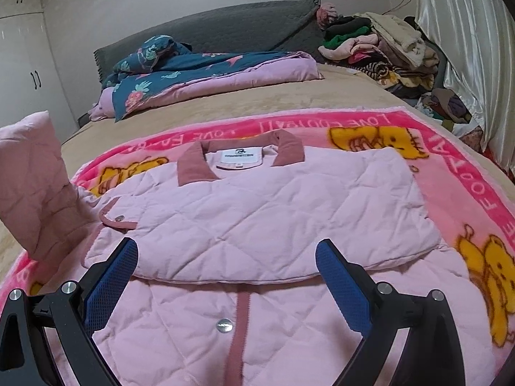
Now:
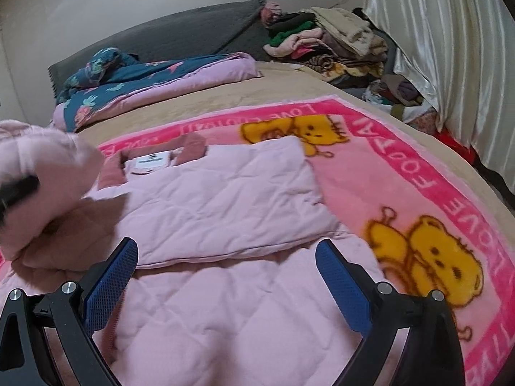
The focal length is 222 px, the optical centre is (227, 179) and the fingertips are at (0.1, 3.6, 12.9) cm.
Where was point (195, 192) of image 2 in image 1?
[322, 198]
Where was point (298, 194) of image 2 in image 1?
[413, 208]
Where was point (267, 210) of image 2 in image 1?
[395, 222]
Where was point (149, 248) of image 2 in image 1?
[284, 261]
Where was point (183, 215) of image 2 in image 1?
[315, 224]
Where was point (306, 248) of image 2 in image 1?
[423, 259]
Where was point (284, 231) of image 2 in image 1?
[413, 244]
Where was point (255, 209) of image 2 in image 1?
[385, 221]
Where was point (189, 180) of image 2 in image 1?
[307, 185]
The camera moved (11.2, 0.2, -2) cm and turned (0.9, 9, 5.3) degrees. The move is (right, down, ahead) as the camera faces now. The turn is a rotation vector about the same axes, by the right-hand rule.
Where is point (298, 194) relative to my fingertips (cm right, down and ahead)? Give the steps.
In image 1: (413, 208)
Lens distortion: too large to triangulate
Depth: about 24.7 cm
Right of the camera: about 8.2 cm
Down from the camera: about 1.7 cm
Offset = (right, down, depth) - fingertips = (8.2, 1.7, 24.7) - (0.1, 3.6, 12.9) = (8.1, -1.9, 11.8) cm
Would the fingertips close on that exact spot? no
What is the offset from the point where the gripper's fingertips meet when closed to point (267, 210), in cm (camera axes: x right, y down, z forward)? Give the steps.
In image 1: (395, 222)
Lens distortion: too large to triangulate
Depth: about 23.2 cm
Right of the camera = (x - centre x) * depth / focal length = (267 - 227) * 23.2 / 222 = 4.2 cm
Down from the camera = (y - centre y) * depth / focal length = (210 - 179) * 23.2 / 222 = 3.2 cm
Offset = (right, down, depth) - fingertips = (4.2, 3.2, 23.2) - (0.1, 3.6, 12.9) = (4.1, -0.4, 10.3) cm
Would the fingertips close on that exact spot? no
